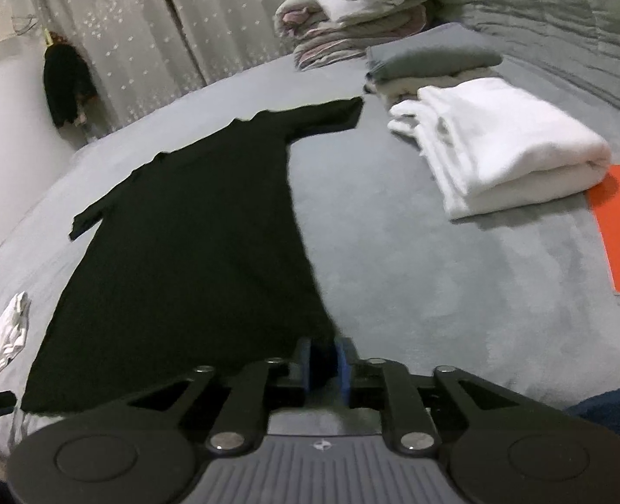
Work out how far the surface at (435, 435) is from the camera's viewpoint. Tell me briefly.

It's roughly 2.1 inches from the lens.

Work out whether the surface at (422, 322) or the surface at (181, 115) is the more distant one. Tell me briefly.

Probably the surface at (181, 115).

Please report the distance between the lens and the surface at (455, 451). Tell me briefly.

1.9 inches from the camera.

I want to know how far the surface at (421, 8) is from the camera. Tell me briefly.

Estimated at 29.3 inches.

How far from the camera would you say the surface at (103, 170) is? Tell me briefly.

Its depth is about 34.8 inches.

Compute the depth of the surface at (414, 14) in camera coordinates. Tell me briefly.

About 30.5 inches from the camera.

